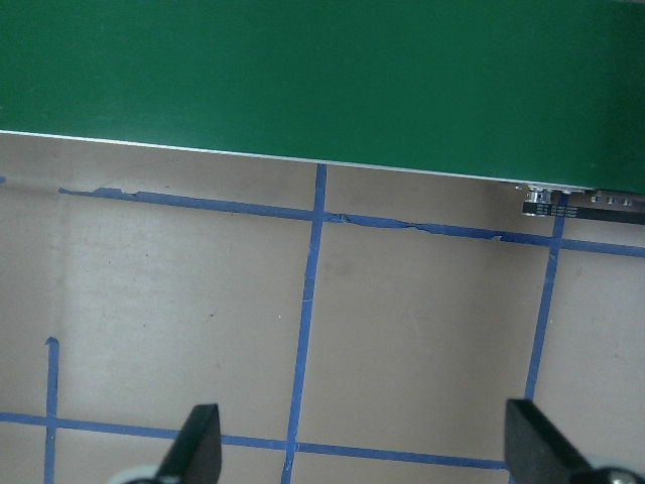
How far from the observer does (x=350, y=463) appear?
0.482 metres

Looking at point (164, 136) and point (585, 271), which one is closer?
point (164, 136)

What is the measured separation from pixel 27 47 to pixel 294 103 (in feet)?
0.697

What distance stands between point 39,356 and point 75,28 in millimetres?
312

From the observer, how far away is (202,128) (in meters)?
0.368

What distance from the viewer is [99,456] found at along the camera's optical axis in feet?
1.564

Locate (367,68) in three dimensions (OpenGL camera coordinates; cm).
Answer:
(3.0, 13.5, -36.7)

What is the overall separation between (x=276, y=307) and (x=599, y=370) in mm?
335

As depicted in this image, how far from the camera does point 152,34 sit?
0.362 m

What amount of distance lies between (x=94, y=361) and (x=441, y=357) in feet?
1.143

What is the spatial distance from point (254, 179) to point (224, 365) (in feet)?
0.616

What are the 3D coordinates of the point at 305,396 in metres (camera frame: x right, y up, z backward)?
(-0.023, -0.160, -0.473)

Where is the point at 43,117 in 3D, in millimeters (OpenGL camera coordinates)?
(-224, 96, -365)

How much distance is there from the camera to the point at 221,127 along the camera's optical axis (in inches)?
14.51

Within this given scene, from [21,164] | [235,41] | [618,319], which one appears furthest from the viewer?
[618,319]

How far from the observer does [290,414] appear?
1.557 ft

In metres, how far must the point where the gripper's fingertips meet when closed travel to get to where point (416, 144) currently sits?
0.259

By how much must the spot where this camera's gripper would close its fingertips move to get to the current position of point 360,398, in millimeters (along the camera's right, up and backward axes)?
(21, -103, -314)

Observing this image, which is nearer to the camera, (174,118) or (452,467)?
(174,118)

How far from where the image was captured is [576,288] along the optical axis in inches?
18.27

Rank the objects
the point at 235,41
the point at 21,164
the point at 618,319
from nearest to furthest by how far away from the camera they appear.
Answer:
the point at 235,41, the point at 21,164, the point at 618,319

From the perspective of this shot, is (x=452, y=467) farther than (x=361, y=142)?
Yes

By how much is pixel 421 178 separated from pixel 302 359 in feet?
0.701

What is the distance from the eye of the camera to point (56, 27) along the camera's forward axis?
360 mm

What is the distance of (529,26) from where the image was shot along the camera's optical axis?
367mm

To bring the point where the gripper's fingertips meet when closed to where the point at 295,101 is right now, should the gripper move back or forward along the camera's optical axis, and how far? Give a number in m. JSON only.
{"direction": "forward", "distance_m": 0.209}

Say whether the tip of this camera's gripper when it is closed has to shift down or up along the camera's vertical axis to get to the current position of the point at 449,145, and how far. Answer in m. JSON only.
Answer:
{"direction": "up", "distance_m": 0.135}
